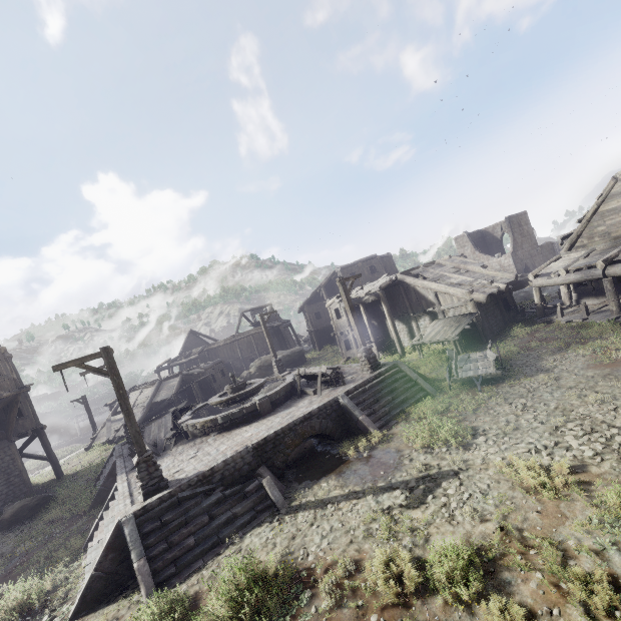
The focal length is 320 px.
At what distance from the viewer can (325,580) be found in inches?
251

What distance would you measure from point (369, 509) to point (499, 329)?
1657cm

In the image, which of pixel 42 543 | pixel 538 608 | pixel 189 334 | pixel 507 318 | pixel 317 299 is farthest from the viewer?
pixel 189 334

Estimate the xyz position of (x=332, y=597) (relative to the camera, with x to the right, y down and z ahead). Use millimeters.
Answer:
(410, 5476, 6071)

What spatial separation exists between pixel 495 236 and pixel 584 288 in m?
25.6

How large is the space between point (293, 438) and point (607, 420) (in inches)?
365

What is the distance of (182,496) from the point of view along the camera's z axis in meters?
9.48

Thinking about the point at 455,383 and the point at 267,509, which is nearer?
the point at 267,509

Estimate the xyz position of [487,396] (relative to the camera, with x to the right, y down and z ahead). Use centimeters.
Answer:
(664, 324, 1197)

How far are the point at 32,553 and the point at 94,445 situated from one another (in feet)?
52.1

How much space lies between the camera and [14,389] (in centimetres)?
1929

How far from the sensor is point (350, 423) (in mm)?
13044

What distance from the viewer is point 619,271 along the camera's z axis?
14.3 metres

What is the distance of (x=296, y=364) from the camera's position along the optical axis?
3517cm

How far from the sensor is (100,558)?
8399 millimetres

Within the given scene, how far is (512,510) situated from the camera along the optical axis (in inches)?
259

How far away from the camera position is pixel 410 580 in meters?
5.67

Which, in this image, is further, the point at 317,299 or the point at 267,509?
the point at 317,299

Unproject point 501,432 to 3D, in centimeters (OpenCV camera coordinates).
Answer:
(568, 364, 948)

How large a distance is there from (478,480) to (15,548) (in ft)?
61.0

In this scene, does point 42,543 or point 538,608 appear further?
point 42,543

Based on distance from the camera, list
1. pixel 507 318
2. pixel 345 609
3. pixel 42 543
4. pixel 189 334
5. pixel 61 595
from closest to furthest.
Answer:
pixel 345 609 < pixel 61 595 < pixel 42 543 < pixel 507 318 < pixel 189 334

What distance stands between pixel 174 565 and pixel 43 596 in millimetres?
4162
